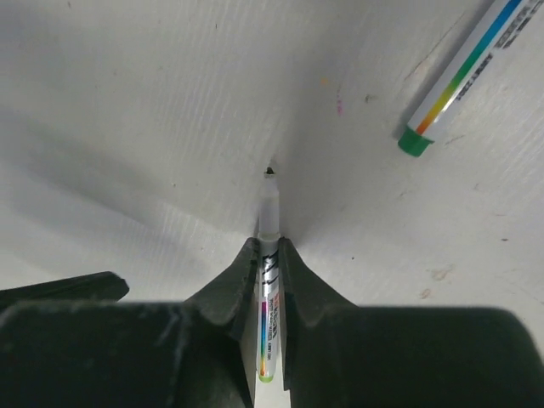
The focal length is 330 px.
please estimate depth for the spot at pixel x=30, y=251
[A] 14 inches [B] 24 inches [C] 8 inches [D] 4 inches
C
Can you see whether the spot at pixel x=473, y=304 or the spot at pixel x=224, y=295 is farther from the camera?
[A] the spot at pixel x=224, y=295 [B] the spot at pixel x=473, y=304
B
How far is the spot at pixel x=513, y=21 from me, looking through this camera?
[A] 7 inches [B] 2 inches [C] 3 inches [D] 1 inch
C
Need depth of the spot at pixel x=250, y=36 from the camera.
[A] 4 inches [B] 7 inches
A
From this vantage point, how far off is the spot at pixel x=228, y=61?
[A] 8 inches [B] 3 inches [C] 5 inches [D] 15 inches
C
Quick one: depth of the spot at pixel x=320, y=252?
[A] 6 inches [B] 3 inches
A
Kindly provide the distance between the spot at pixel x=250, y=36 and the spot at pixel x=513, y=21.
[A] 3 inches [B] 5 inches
A
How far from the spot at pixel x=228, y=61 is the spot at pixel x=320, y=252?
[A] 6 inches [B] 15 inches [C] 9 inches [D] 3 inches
D
